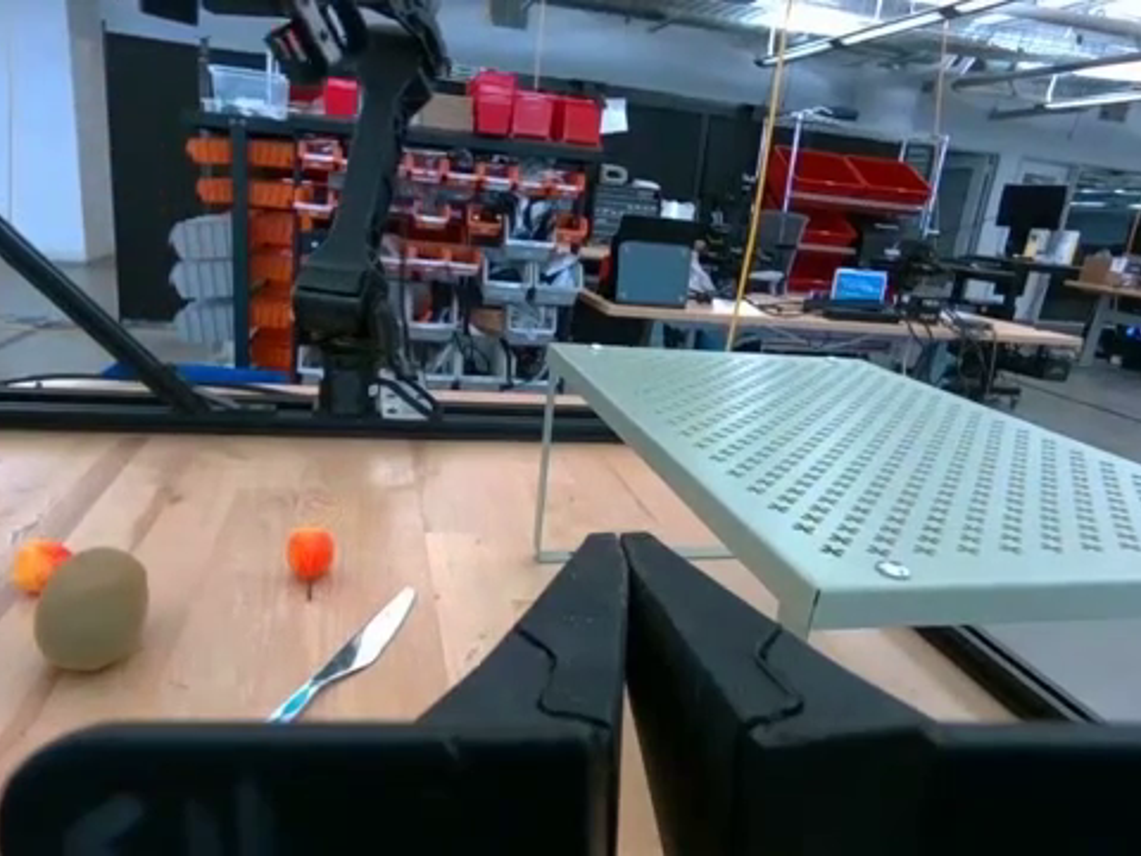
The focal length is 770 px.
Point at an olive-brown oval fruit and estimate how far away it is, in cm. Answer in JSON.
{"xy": [91, 607], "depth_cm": 36.3}
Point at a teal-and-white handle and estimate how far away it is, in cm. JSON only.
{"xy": [307, 690], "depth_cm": 37.2}
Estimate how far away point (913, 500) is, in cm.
27.8
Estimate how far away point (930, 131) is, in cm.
520.9
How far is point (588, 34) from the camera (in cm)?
491.9
